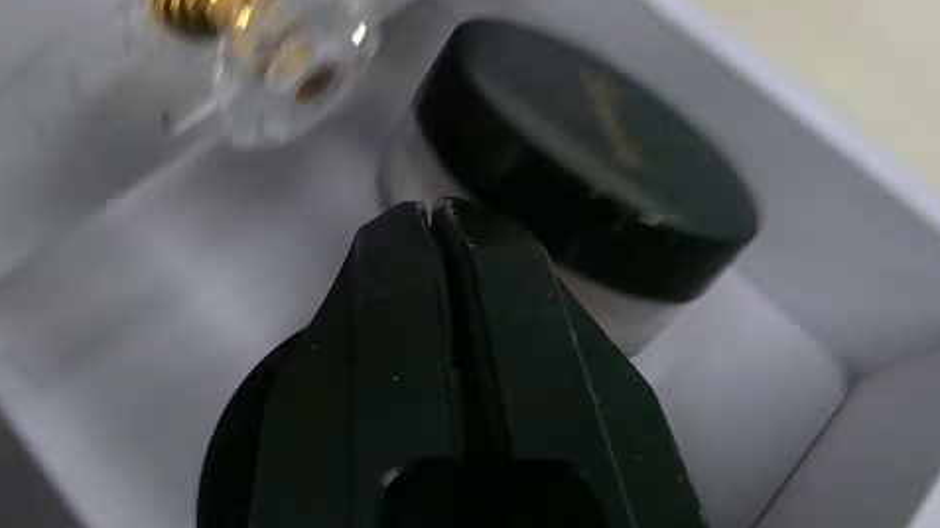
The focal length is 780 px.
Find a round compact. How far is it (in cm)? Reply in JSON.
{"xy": [523, 127], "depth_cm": 10.0}
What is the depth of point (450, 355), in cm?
6.5
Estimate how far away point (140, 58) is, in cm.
8.2
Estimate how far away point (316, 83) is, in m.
0.08
